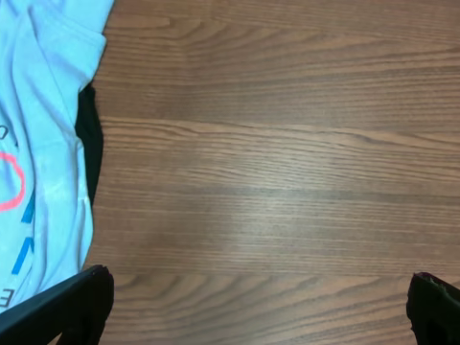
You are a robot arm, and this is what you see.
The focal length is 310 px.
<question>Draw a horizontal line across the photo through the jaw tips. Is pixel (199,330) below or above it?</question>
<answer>below</answer>
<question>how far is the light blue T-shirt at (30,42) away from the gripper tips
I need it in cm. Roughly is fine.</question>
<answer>35</answer>
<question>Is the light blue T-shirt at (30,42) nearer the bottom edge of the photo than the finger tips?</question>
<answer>no</answer>
